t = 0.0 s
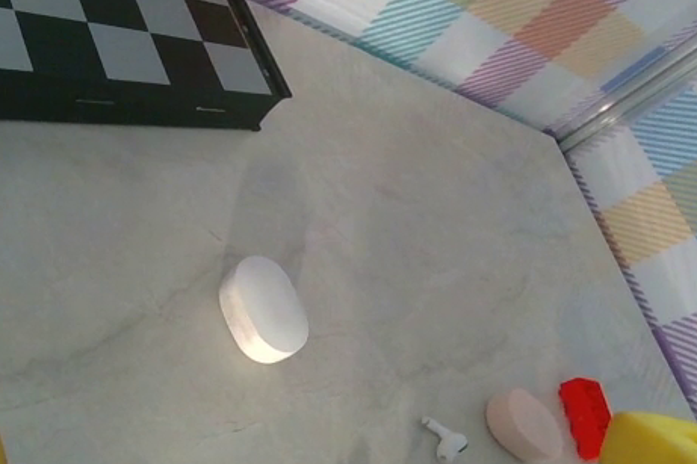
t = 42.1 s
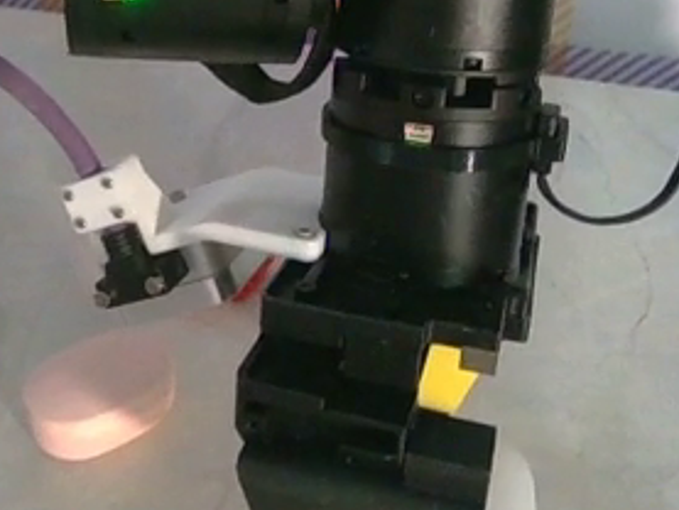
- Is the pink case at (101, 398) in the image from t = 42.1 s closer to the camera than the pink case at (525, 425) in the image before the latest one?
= yes
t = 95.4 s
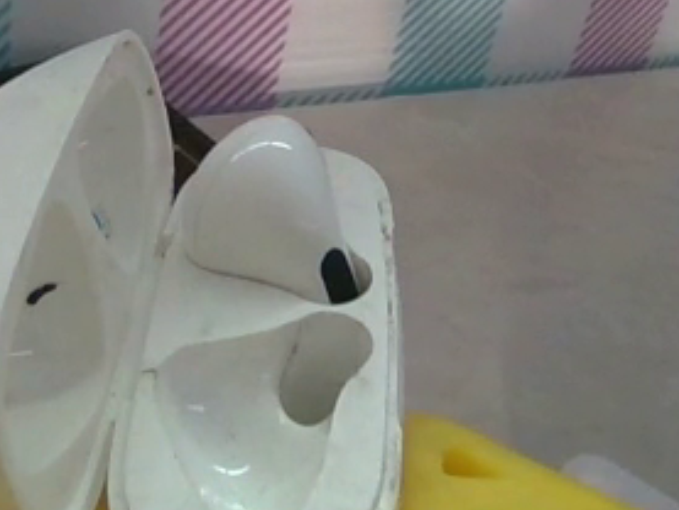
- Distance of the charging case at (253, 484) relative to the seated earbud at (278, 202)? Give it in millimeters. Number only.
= 22
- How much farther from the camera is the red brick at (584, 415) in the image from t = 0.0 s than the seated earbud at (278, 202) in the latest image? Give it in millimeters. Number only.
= 402
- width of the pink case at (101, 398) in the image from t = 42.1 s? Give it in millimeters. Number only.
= 57
